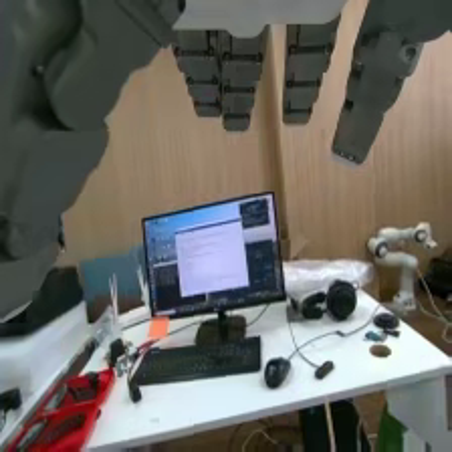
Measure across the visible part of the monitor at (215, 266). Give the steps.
True size ≈ 53.5 cm
Edge pixels: (147, 274), (279, 260)
Size in pixels = √((279 − 147)² + (274 − 260)²) = 133 px
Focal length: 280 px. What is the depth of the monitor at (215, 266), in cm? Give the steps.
Distance = focal length × true size ÷ size in pixels = 280 × 53.5 ÷ 133 = 112.6 cm
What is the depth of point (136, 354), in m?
1.087
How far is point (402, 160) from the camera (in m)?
2.699
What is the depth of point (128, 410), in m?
0.822
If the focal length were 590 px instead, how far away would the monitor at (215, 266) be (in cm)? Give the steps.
Distance = focal length × true size ÷ size in pixels = 590 × 53.5 ÷ 133 = 237.3 cm
